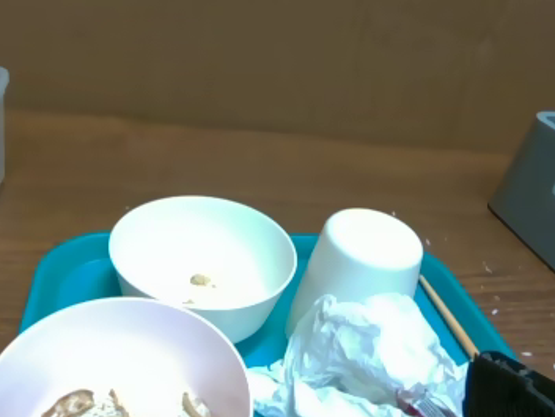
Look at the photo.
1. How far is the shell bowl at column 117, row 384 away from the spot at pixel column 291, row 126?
~42.0 cm
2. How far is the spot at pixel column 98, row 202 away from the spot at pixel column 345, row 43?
~32.8 cm
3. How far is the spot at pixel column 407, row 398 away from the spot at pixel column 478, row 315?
~15.2 cm
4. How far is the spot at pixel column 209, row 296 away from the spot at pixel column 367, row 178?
~27.8 cm
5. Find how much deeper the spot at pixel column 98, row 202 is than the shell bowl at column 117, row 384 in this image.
~16.6 cm
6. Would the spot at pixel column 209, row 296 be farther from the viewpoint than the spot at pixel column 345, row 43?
no
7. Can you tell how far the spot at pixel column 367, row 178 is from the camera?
~56.0 cm
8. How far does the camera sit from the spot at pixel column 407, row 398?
~23.8 cm
